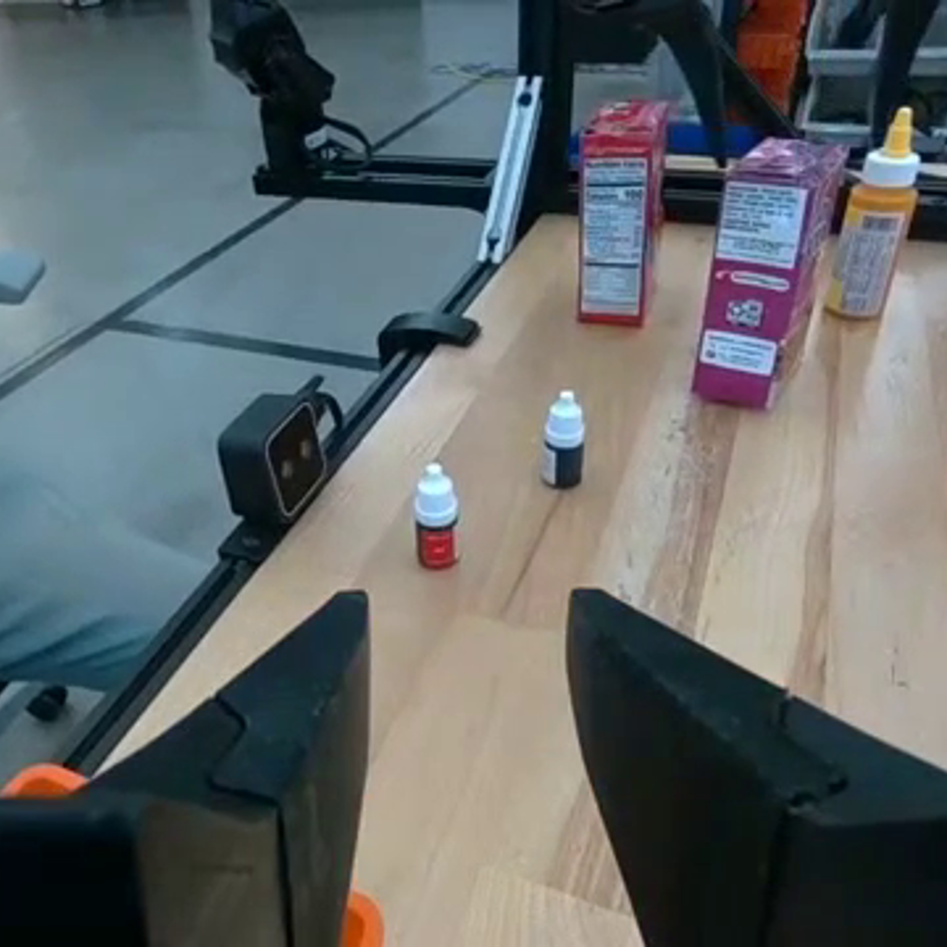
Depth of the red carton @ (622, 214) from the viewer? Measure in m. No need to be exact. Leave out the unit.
0.50
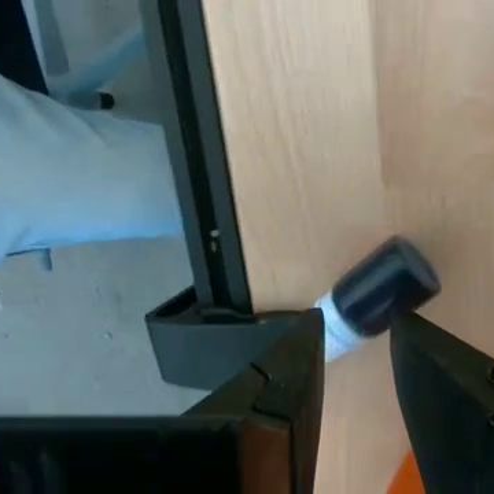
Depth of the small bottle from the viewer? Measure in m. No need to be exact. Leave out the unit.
0.11
